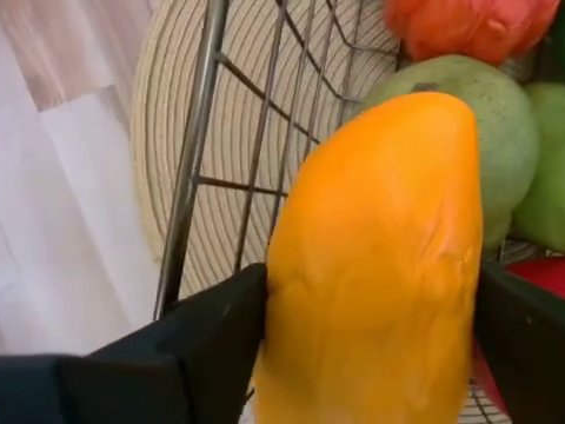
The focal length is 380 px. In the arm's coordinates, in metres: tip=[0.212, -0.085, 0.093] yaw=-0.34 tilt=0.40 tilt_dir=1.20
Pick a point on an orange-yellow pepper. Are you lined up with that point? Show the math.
Orange-yellow pepper: at (376, 256)
Going straight down, the gripper lands at: (365, 278)
Offset right in the picture: about -0.001 m
Offset up in the picture: about 0.008 m
Picture right, in the arm's axes = (cos(yaw), sin(yaw)) = (cos(-0.34), sin(-0.34)) = (0.943, -0.333)
Picture up, in the arm's axes = (-sin(yaw), cos(yaw)) = (0.333, 0.943)
Move = offset right * picture right + offset up * picture up = -0.001 * (0.943, -0.333) + 0.008 * (0.333, 0.943) = (0.002, 0.008) m
Target = tip + move = (0.212, -0.085) + (0.002, 0.008) = (0.214, -0.077) m
Length of the move = sqrt(0.002^2 + 0.008^2) = 0.008 m
Lined up (within 0.02 m)? 0.008 < 0.02, so yes
